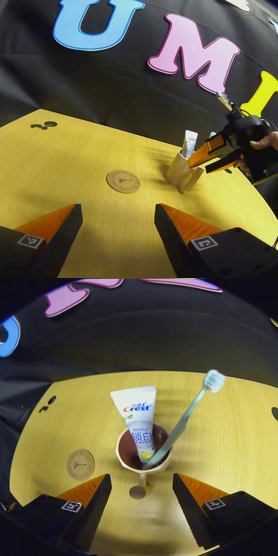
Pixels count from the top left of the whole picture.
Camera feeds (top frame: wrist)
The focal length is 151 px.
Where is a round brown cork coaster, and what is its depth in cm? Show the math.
Pixel: (123, 181)
Edge pixels: (106, 178), (140, 185)
Size in the image = sqrt((140 - 106)^2 + (185 - 178)^2) = 35 px
Physical size ≈ 8.4 cm
Distance = focal length * physical size / size in the image = 151 * 8.4 / 35 = 36.2 cm
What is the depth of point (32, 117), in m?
0.515
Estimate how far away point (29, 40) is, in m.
0.375
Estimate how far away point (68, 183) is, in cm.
29.1
